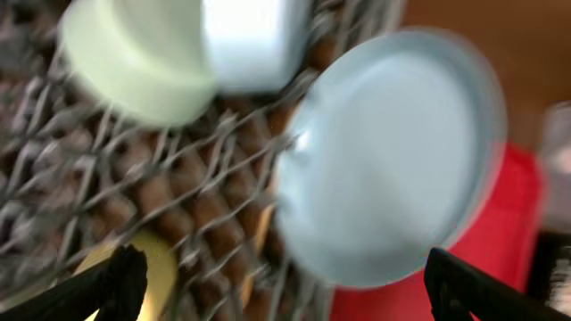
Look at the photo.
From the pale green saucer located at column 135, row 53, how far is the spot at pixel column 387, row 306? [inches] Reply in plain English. Roughly 14.5 inches.
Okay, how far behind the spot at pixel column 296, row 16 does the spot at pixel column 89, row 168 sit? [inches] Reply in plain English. Around 1.3 inches deeper.
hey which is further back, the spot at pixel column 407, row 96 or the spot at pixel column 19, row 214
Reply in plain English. That would be the spot at pixel column 19, row 214.
